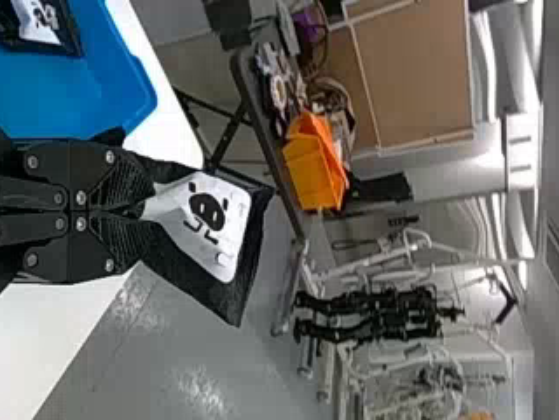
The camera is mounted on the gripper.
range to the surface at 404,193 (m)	5.06
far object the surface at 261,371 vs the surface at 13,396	surface at 261,371
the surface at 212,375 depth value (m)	2.09
